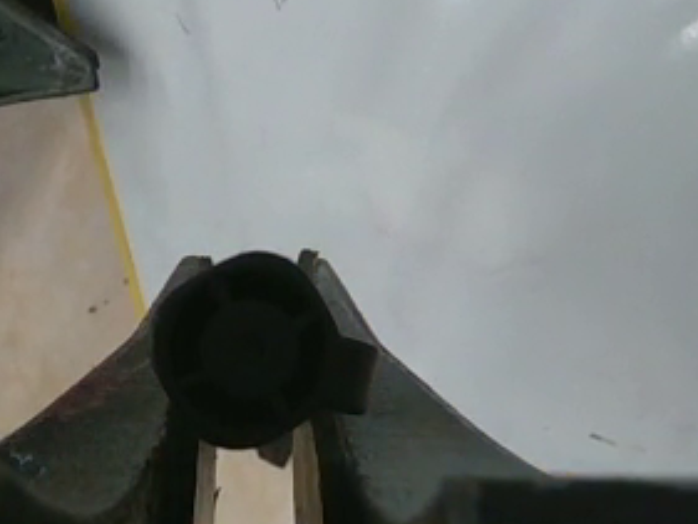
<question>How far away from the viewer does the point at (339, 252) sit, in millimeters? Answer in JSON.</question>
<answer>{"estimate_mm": 316}</answer>
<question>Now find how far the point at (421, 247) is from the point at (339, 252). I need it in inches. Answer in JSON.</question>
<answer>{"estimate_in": 1.4}</answer>
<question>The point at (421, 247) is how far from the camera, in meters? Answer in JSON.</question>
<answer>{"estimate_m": 0.291}</answer>
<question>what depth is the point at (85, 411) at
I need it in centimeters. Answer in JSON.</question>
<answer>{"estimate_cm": 9.2}</answer>
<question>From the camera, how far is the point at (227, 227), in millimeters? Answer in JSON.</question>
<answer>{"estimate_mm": 346}</answer>
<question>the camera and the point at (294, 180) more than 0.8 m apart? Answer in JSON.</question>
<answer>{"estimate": false}</answer>
